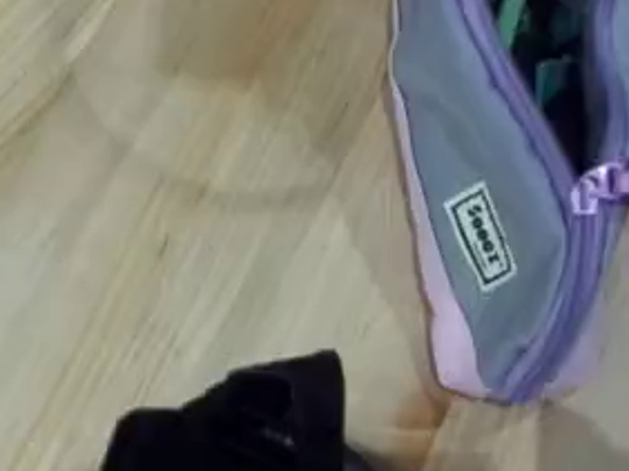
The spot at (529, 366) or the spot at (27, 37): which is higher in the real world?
The spot at (529, 366)
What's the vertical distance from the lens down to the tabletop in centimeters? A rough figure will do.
35cm
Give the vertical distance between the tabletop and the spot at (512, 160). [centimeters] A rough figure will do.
9cm
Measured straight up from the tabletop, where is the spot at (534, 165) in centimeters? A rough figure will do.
9cm
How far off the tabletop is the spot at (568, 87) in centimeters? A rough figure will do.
3cm
